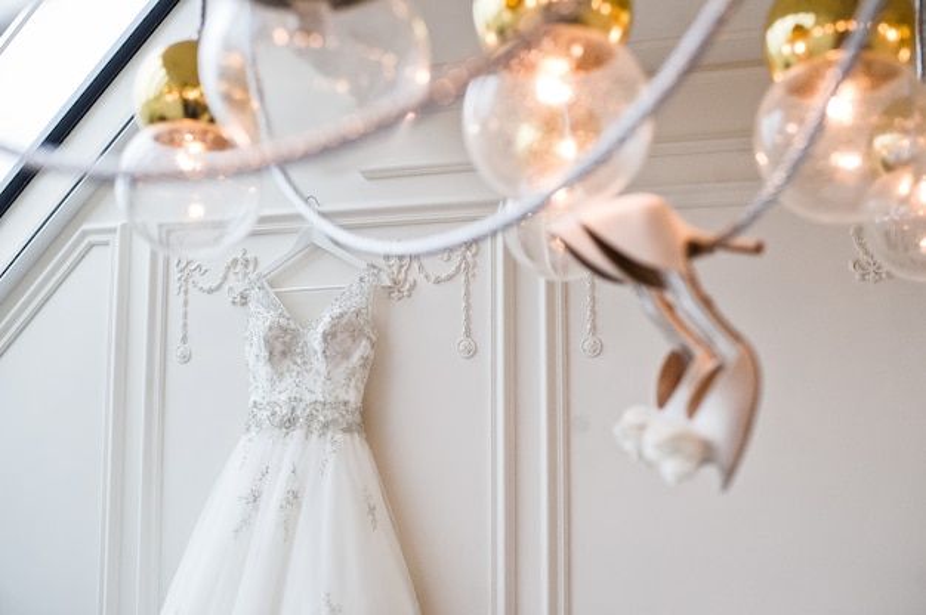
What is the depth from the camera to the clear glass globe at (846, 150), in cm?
122.9
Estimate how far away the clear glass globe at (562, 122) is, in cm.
111.4
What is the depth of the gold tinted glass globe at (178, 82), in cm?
137.7
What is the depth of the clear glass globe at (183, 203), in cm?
131.8
